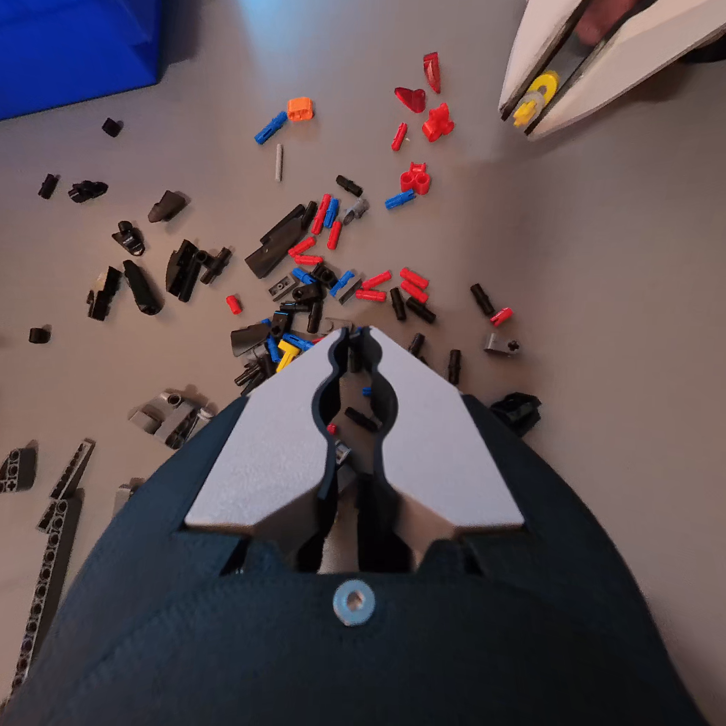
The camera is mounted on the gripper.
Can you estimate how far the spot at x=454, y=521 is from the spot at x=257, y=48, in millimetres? Close to 298 mm.
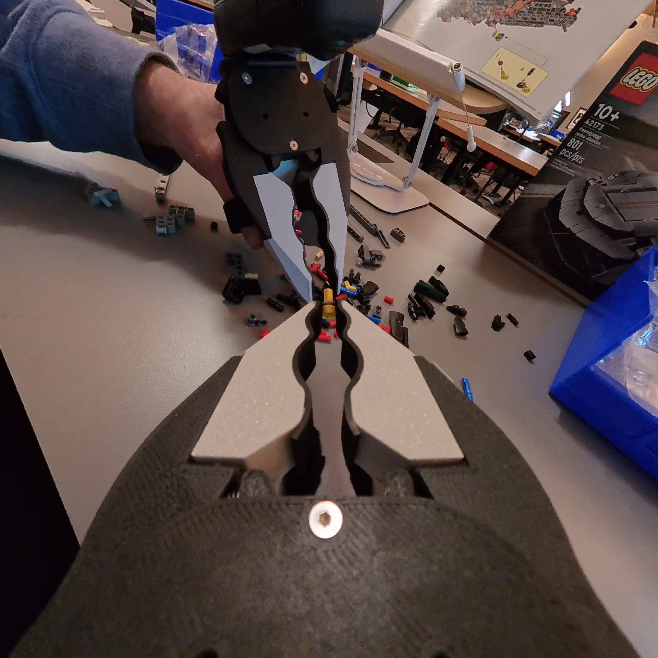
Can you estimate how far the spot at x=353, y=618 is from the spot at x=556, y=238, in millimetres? Close to 580 mm.
